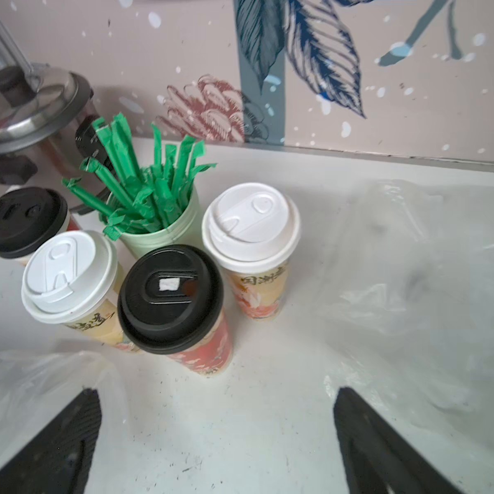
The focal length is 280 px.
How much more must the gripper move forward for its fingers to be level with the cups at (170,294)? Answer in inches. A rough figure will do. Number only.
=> 5
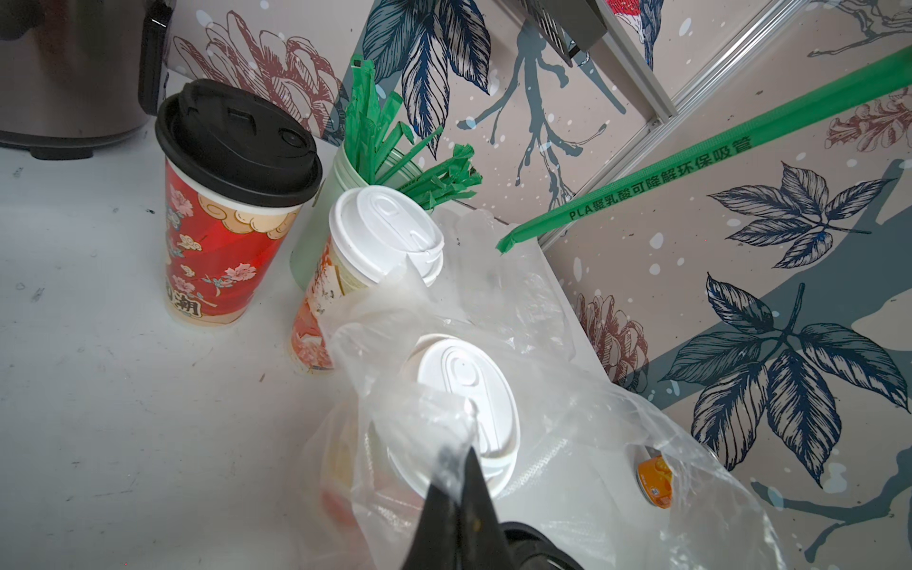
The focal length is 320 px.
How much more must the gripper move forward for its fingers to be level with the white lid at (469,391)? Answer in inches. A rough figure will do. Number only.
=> 3
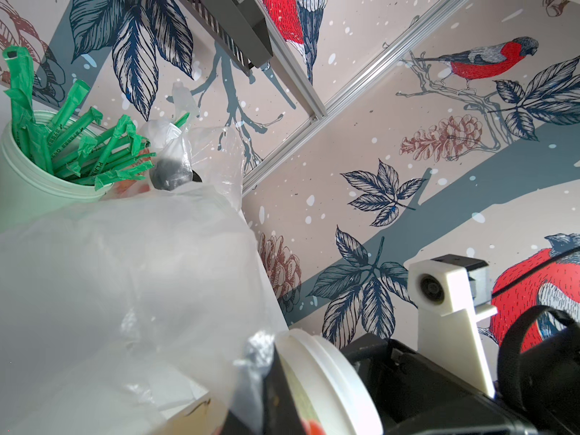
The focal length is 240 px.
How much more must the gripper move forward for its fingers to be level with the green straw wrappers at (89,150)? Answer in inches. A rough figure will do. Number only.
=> 7
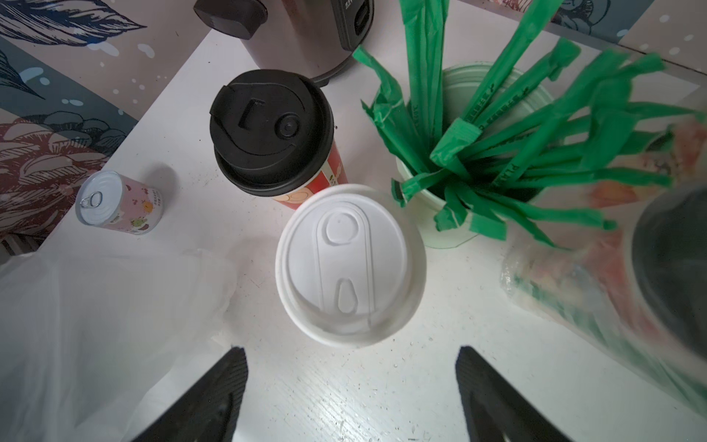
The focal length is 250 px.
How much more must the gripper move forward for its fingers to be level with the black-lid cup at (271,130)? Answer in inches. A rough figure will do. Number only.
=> 4
